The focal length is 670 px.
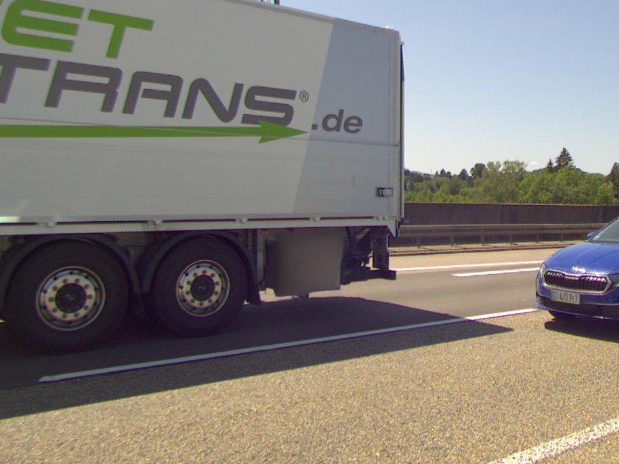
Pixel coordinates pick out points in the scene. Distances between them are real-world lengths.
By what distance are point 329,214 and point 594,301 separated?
10.7ft

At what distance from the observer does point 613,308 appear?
23.0 ft

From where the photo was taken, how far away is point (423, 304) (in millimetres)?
9662

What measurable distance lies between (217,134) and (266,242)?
1.51m

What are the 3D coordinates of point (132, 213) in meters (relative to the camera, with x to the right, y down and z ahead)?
(-1.77, -0.19, 7.37)

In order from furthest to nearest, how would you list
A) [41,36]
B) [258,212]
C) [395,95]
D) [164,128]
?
[395,95] > [258,212] > [164,128] > [41,36]

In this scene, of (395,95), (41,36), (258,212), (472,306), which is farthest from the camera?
(472,306)

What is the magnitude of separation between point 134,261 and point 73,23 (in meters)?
2.41

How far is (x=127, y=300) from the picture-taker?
929 cm

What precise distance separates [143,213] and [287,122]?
74.3 inches

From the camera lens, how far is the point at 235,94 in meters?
7.62

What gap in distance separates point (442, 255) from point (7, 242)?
12682mm

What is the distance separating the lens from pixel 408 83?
8735 mm

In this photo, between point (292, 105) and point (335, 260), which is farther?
point (335, 260)

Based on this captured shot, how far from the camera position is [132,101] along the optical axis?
7069 millimetres

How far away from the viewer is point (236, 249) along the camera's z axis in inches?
371

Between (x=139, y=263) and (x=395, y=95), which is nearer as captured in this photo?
(x=139, y=263)

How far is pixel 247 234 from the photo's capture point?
9712mm

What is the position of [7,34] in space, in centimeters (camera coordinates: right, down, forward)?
(-264, -171, 650)

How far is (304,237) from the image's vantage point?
8.92m

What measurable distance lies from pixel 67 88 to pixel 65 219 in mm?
1189

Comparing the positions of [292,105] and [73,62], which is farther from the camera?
[292,105]

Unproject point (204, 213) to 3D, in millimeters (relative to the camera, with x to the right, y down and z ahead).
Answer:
(-1085, -196, 7483)
